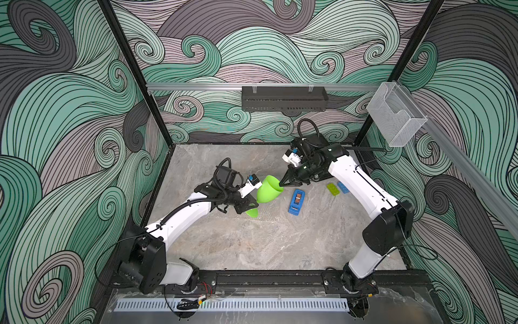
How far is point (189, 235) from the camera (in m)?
0.875
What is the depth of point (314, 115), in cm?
113.6
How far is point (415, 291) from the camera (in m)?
0.728
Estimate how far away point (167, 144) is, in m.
1.251
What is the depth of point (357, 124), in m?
1.176
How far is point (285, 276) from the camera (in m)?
0.776
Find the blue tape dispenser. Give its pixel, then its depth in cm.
(297, 200), 93.9 cm
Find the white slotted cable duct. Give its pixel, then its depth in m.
(312, 304), 0.710 m
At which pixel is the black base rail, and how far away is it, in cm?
(200, 279), 75.1 cm
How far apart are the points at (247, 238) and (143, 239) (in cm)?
49.4
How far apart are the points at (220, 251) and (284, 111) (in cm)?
79.3
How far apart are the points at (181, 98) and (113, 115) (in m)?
0.349
